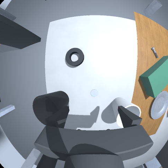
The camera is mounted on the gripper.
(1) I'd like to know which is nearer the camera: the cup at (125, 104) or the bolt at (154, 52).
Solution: the cup
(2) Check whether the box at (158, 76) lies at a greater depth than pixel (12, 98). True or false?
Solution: false
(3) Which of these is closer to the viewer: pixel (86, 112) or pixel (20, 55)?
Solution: pixel (86, 112)
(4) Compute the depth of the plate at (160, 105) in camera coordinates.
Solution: 22.5 cm
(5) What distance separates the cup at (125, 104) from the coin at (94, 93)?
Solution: 11.5 cm
